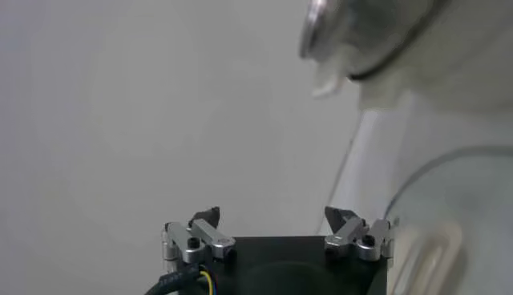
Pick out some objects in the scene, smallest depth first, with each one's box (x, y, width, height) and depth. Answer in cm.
1. beige plastic handle: [387, 223, 76, 72], 27.6 cm
2. clear round lid: [386, 148, 127, 147], 30.0 cm

